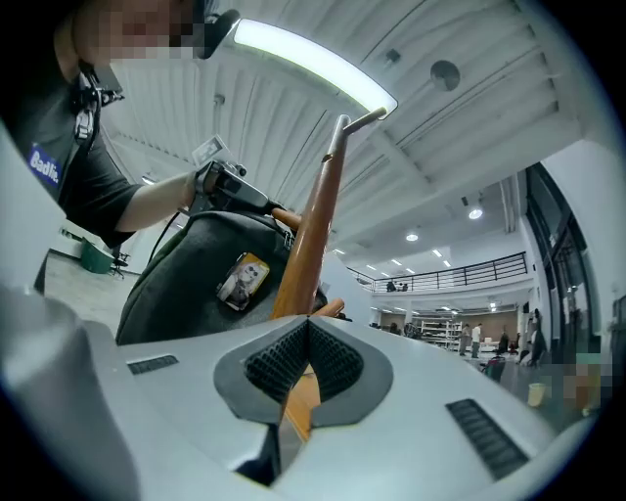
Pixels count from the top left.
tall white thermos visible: no
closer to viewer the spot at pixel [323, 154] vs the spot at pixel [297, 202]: the spot at pixel [323, 154]
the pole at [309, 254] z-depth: 12 centimeters
